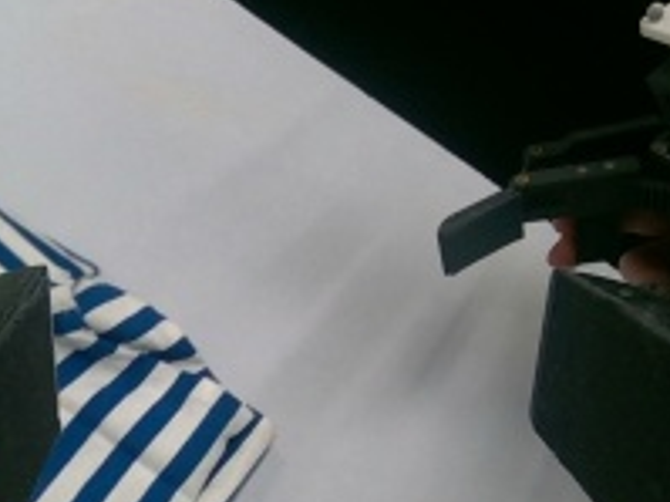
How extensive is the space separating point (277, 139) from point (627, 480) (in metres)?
0.37

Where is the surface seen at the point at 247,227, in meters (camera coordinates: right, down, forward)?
(-0.047, -0.012, 0.384)

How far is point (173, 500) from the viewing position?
0.26 m

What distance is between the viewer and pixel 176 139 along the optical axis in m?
0.40

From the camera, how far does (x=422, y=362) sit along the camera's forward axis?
1.242 feet

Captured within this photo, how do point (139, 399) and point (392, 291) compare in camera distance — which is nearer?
point (139, 399)

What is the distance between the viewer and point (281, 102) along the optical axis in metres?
0.47

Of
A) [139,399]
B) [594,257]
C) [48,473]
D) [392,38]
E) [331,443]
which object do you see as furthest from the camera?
[392,38]

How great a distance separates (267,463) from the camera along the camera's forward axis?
29.8cm

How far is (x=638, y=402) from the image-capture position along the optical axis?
89 millimetres

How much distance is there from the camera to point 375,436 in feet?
1.09

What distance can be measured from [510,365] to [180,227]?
0.19 m

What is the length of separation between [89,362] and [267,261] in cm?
12.6

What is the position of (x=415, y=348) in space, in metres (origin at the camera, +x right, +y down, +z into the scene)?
(0.040, 0.050, 0.382)

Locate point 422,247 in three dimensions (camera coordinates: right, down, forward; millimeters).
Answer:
(49, -1, 440)

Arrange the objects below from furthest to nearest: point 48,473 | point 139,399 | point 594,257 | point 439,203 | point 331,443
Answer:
1. point 439,203
2. point 594,257
3. point 331,443
4. point 139,399
5. point 48,473

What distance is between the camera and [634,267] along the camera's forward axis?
1.117 ft

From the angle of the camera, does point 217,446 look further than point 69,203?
No

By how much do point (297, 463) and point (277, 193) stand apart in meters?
0.16

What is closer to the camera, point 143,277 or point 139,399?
point 139,399

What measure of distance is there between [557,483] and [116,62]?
0.33 meters

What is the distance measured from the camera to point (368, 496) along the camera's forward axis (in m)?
0.31

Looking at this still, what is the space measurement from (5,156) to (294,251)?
15.3cm
